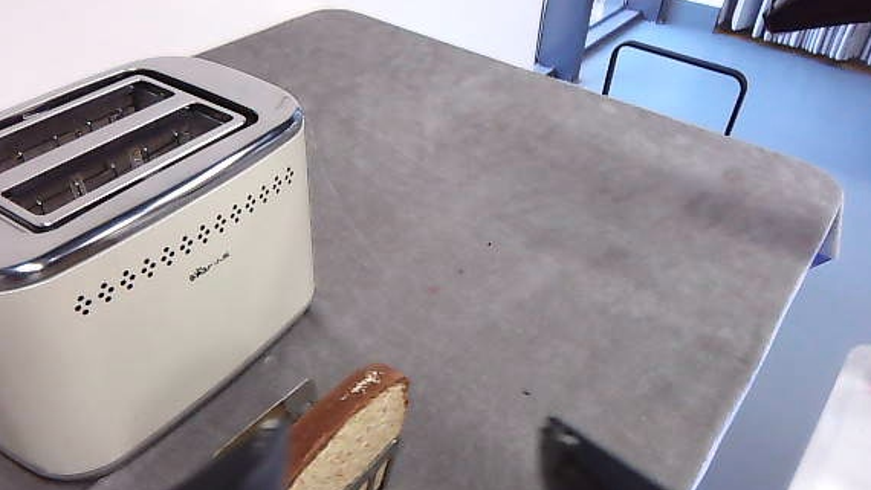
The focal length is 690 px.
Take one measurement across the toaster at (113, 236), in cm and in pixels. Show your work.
Physical size ≈ 22.4 cm
Opposite edges: (54, 91), (185, 412)
Apparent size = √((185 − 54)² + (412 − 91)²) = 347 px
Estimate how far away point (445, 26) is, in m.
1.441
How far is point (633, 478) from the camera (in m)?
0.105
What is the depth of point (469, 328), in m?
0.573
